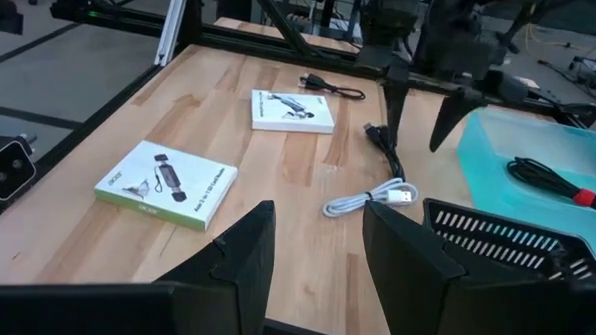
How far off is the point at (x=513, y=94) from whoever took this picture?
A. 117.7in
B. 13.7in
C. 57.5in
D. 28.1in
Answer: B
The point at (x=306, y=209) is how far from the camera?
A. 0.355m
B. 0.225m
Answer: A
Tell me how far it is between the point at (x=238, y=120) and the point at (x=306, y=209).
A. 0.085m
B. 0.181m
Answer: B
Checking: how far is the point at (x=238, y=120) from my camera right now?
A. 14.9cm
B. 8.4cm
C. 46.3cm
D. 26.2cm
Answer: C
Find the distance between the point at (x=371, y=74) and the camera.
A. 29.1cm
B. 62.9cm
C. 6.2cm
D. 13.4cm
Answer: B
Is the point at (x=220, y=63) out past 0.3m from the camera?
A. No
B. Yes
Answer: B
